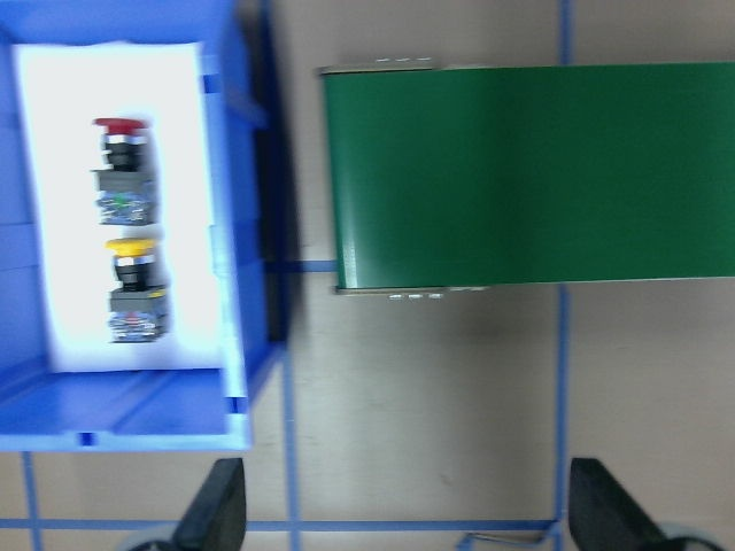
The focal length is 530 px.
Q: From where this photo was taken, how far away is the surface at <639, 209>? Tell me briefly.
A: The range from the camera to the surface at <639, 209> is 37.6 centimeters.
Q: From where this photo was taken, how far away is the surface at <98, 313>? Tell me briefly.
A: The range from the camera to the surface at <98, 313> is 42.5 centimeters.
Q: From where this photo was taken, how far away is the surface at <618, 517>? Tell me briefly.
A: The range from the camera to the surface at <618, 517> is 11.6 centimeters.
